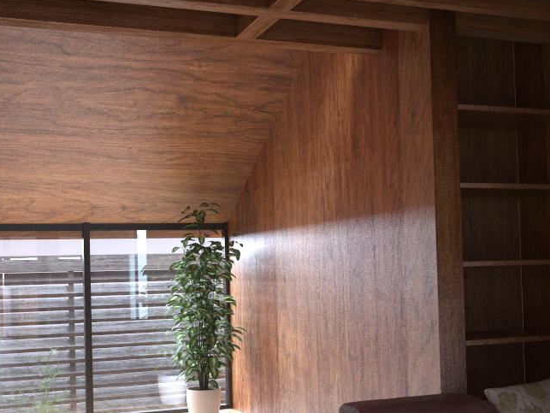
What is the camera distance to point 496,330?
417 centimetres

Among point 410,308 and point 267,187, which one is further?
point 267,187

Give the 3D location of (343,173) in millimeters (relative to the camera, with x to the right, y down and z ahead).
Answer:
(398, -193, 4482)

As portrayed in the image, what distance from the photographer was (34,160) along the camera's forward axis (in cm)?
520

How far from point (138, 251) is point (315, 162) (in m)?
1.96

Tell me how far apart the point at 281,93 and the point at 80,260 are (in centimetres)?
209

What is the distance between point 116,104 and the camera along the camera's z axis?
16.2ft

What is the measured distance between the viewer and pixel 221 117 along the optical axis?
5.29 metres

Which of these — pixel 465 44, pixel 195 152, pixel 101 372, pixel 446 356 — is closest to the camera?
pixel 446 356

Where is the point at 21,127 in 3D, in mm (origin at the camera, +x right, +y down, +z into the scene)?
(-1652, -513, 4920)

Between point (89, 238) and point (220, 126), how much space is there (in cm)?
146

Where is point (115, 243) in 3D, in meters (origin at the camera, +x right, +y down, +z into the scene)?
(-1.28, 0.29, 6.04)

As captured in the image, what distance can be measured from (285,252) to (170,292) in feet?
4.46

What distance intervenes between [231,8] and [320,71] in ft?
4.83

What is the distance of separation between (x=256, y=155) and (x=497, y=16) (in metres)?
2.29

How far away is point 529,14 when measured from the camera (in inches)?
143

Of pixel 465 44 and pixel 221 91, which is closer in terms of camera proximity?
pixel 465 44

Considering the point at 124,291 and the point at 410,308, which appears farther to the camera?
the point at 124,291

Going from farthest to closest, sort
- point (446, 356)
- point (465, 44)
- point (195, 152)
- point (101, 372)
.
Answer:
point (101, 372) → point (195, 152) → point (465, 44) → point (446, 356)

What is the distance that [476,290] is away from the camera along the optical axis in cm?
418

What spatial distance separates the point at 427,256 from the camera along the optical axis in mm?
3678

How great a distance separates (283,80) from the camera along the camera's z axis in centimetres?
514

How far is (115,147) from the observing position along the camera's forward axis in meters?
5.29
